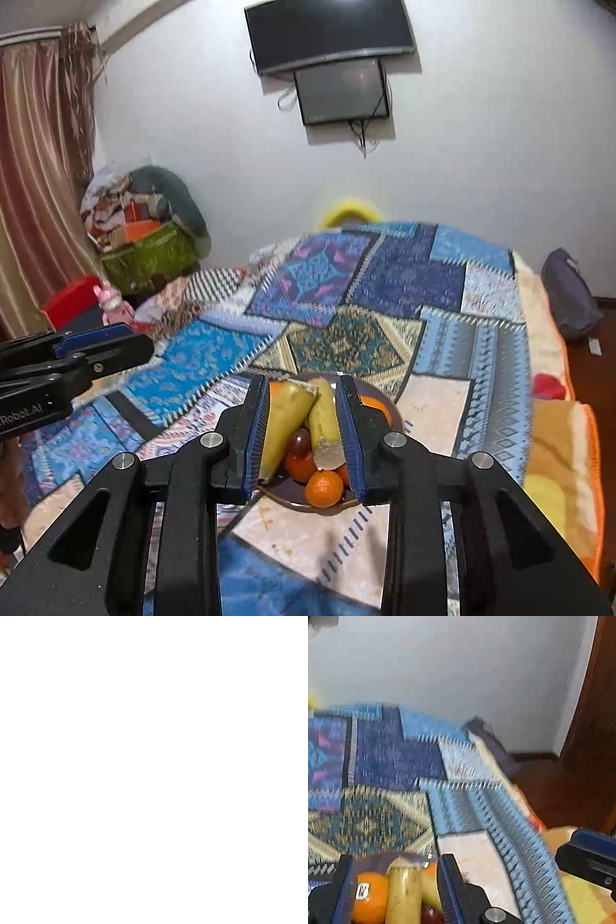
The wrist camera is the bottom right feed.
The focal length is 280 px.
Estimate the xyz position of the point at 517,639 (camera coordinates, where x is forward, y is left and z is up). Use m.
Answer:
(1.680, -0.409, 0.857)

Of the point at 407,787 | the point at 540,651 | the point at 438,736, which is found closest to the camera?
the point at 407,787

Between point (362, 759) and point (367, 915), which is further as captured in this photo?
point (362, 759)

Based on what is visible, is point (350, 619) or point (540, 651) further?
point (540, 651)

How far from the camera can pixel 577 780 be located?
87.95 inches

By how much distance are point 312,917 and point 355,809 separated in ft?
1.352

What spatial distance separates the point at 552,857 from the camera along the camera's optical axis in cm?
42.4

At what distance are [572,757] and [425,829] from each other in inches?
83.08

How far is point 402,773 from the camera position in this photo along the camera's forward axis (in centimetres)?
55.8

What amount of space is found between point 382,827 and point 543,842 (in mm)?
273

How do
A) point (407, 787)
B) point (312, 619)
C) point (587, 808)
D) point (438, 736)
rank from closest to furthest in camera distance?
point (407, 787), point (438, 736), point (312, 619), point (587, 808)

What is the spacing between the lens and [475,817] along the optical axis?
20.31 inches

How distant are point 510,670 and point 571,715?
805 millimetres

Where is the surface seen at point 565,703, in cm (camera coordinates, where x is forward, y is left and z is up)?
(226.0, -92.5, 58.1)

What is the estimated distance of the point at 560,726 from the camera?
236.8 centimetres

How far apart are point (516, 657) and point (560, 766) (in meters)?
1.068

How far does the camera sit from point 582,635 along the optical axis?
196.1 cm

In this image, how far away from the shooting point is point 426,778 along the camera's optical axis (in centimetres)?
56.7

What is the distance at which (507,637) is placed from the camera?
1.634 m

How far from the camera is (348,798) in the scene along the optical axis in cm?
46.4

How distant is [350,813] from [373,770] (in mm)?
122

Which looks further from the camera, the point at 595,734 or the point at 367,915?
the point at 595,734

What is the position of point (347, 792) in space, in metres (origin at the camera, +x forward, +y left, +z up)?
(0.473, 0.208, -0.040)
